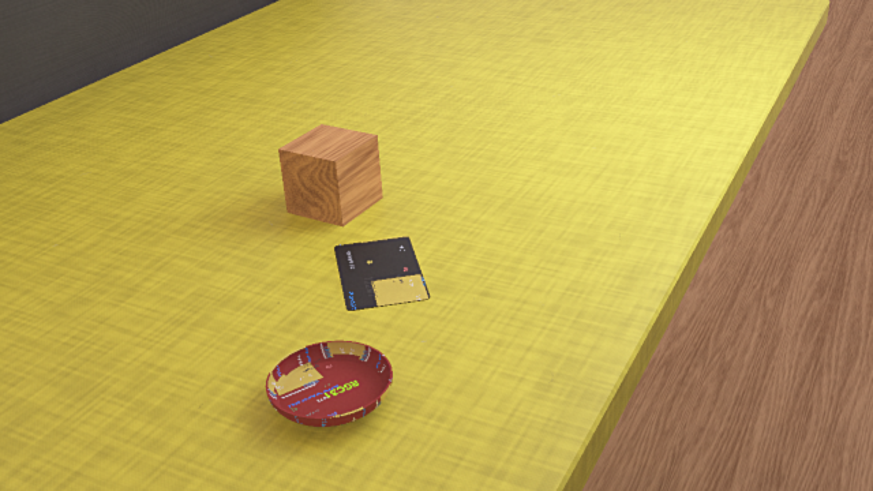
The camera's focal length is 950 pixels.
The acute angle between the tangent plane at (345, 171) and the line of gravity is 0 degrees.
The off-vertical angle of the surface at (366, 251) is 90 degrees.
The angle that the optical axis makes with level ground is 29 degrees.
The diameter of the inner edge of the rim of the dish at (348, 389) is 6.7 cm.
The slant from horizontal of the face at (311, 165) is 90 degrees.
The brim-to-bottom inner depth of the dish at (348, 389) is 1.0 cm.
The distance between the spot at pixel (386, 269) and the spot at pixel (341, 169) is 8.8 cm.
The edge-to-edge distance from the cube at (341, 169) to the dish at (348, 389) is 16.3 cm.
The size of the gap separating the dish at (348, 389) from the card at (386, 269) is 5.1 cm.
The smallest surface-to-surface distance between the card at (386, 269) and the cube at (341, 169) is 2.8 cm.
